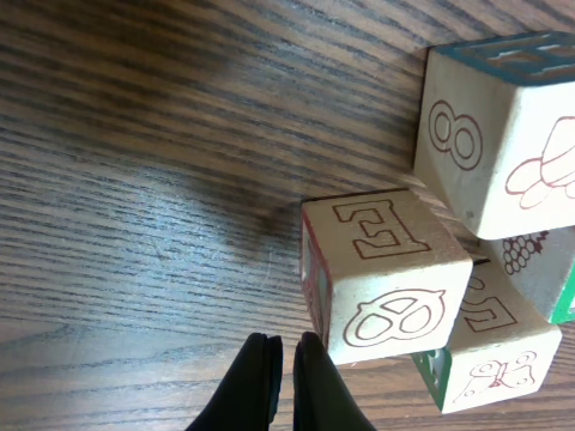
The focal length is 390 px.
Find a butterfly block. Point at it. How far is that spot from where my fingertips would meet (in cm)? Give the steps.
Where the fingertips would meet: at (269, 353), depth ~ 9.5 cm
Butterfly block: at (537, 127), depth ~ 6.3 cm
Ahead = object depth - fingertip depth = 6.3 - 9.5 = -3.2 cm
Right of the fingertips ~ 4.4 cm
Down from the fingertips ~ -4.8 cm
Straight-line distance = sqrt(ahead**2 + right**2 + down**2) = sqrt((-3.2)**2 + 4.4**2 + (-4.8)**2) = 7.3 cm
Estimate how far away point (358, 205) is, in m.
0.097
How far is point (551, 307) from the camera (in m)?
0.094
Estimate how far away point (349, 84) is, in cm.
8.5
